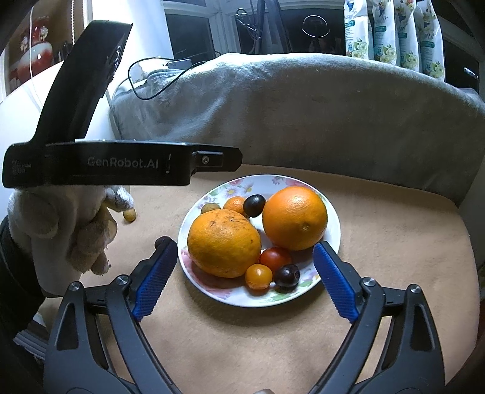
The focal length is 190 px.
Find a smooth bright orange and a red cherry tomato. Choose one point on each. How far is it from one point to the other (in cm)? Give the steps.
Smooth bright orange: pixel (295, 217), depth ≈ 15.2 cm
Red cherry tomato: pixel (275, 258), depth ≈ 16.3 cm
Difference across the image ≈ 4.2 cm
Depth difference = 16.3 - 15.2 = 1.1 cm
Straight-line distance = √(difference across the image² + depth difference²) = √(4.2² + 1.1²) = 4.3 cm
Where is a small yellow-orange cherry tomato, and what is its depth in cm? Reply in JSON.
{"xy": [258, 276], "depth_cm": 14.3}
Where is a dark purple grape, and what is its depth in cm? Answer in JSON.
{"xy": [254, 205], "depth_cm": 20.2}
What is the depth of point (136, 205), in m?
0.312
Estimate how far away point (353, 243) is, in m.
0.183
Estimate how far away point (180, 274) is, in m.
0.194
